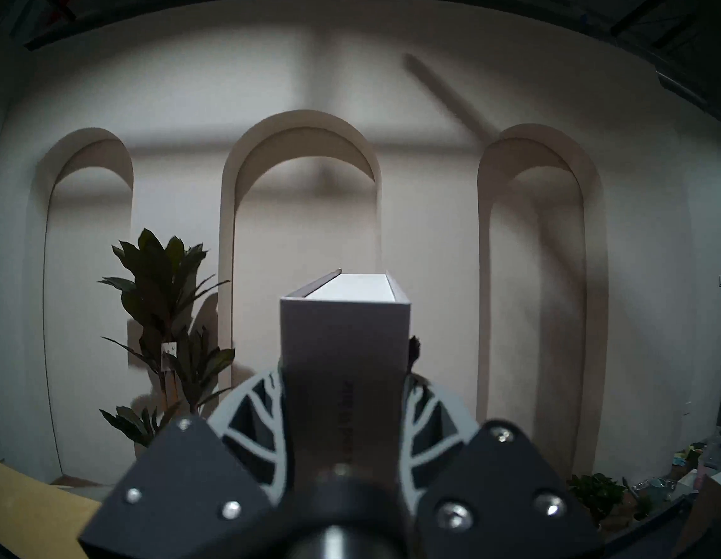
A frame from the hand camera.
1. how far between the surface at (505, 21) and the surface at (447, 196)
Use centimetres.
Roughly 122.9 centimetres in a straight line.
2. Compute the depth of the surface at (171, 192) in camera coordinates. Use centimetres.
144.4 centimetres.
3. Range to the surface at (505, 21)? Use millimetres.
Somewhere near 1607 millimetres.
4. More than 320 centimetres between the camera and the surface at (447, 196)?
No
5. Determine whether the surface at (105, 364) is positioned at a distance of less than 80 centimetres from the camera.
No
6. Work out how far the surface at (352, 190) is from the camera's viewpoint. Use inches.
Maybe 66.8 inches.
